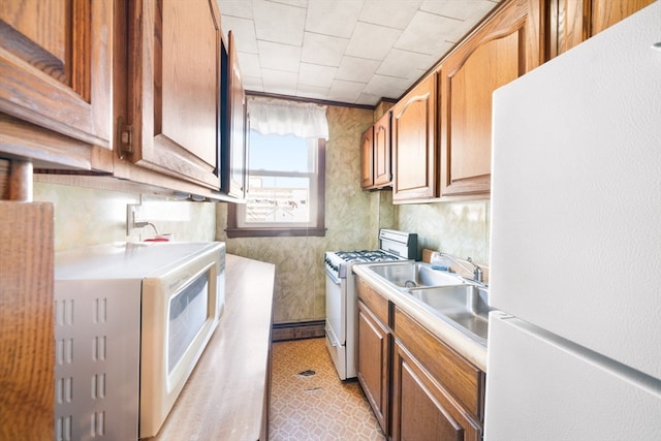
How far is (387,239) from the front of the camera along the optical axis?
2484mm

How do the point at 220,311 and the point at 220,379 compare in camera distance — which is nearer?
the point at 220,379

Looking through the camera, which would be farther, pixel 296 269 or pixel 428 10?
pixel 296 269

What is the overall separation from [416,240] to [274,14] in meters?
1.86

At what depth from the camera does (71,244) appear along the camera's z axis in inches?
34.0

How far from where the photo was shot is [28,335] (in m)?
0.24

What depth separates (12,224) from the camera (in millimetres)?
232

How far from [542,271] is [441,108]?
1.18 m

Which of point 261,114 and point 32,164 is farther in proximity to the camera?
point 261,114

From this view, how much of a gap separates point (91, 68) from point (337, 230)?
2542 mm

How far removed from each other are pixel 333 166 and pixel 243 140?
142cm

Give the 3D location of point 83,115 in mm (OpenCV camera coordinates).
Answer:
(-327, -139, 343)

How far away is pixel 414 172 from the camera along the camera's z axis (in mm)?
1718

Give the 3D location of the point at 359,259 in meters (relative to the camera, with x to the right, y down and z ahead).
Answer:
(0.25, 0.33, 2.17)

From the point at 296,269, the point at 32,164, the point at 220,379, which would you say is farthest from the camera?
the point at 296,269

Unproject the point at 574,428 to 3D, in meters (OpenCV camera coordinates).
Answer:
(0.44, 0.37, 0.46)

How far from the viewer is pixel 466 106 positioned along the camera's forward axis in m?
1.24

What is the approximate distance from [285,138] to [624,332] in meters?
2.76

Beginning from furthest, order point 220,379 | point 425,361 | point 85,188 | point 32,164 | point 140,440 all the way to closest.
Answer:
point 425,361 → point 85,188 → point 220,379 → point 140,440 → point 32,164

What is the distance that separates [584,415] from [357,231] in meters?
2.45

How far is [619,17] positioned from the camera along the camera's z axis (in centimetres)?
63

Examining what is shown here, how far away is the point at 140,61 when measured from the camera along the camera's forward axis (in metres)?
0.45

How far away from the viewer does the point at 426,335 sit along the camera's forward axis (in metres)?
1.11
